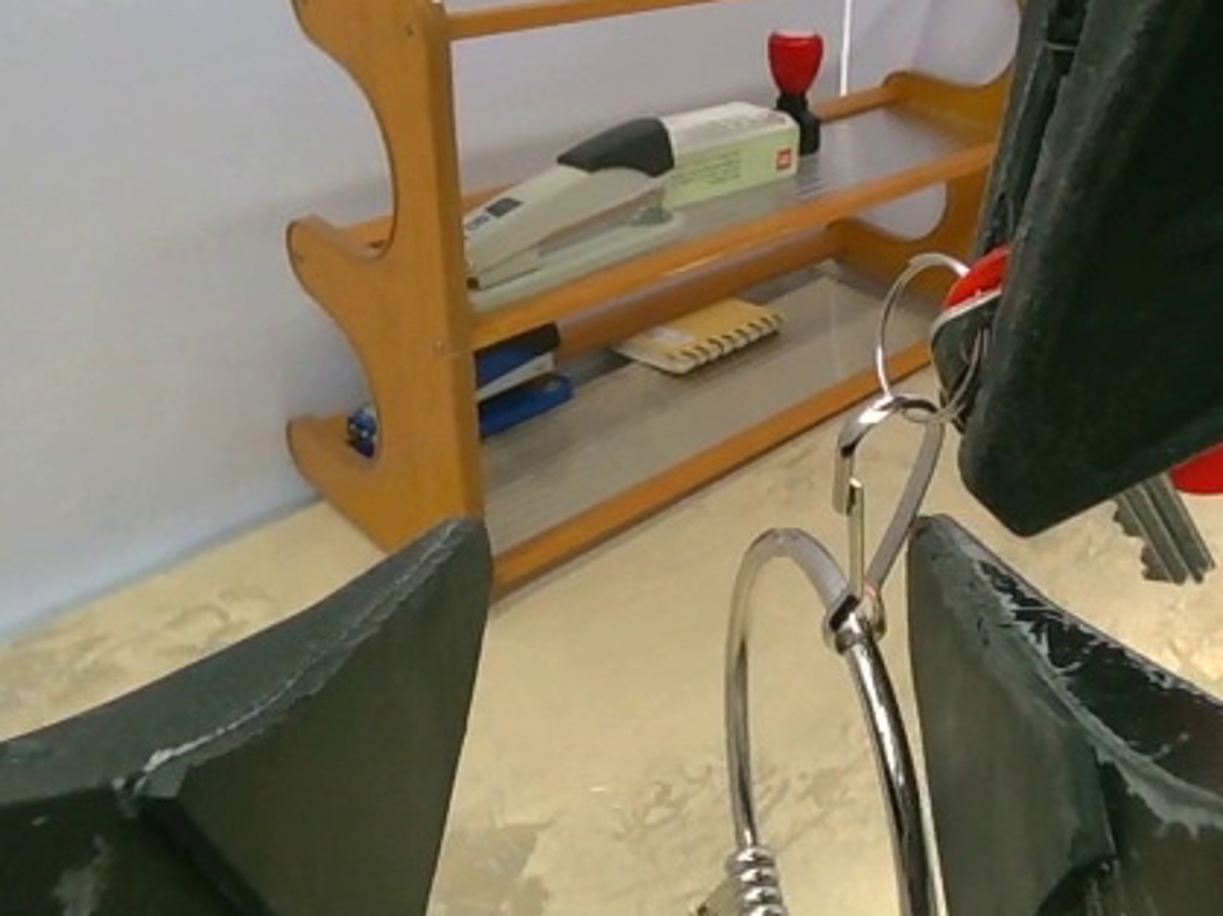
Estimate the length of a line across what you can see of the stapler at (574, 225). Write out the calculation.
Physical size ≈ 5.4 cm
Edges: (552, 165), (591, 269)
Size in the image = √((591 - 552)² + (269 - 165)²) = 111 px
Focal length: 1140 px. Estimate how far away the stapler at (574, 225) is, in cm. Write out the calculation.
Depth = focal length × physical size / size in the image = 1140 × 5.4 / 111 = 55.5 cm
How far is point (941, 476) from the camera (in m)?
0.682
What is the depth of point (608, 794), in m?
0.474
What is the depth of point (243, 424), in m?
0.640
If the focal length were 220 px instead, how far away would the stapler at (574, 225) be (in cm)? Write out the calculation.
Depth = focal length × physical size / size in the image = 220 × 5.4 / 111 = 10.7 cm
